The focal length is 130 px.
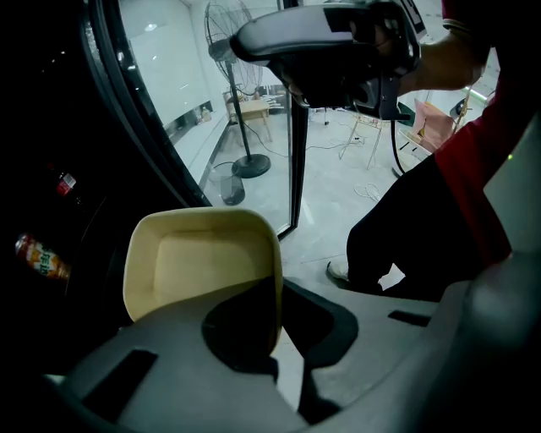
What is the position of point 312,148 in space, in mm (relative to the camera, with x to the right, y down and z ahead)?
(487, -808, 1392)

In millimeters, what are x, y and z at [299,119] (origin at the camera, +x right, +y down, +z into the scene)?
(79, -273, 308)

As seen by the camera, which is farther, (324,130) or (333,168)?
(324,130)

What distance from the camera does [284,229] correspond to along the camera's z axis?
75.8cm

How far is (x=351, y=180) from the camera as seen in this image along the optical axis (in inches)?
40.88

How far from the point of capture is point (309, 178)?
3.598 feet

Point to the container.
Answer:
(199, 262)

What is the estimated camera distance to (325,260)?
692 mm

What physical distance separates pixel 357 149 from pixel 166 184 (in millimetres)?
1902

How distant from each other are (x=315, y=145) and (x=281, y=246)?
1.332 metres

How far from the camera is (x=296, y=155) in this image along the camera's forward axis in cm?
39.8

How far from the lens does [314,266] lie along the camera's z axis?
67.8 centimetres

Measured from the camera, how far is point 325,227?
2.669ft

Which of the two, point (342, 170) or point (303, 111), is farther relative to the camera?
point (342, 170)

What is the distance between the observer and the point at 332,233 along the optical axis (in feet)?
2.558

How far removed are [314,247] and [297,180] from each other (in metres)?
0.452

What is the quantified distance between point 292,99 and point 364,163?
53.46 inches

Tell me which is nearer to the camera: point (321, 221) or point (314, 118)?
point (321, 221)
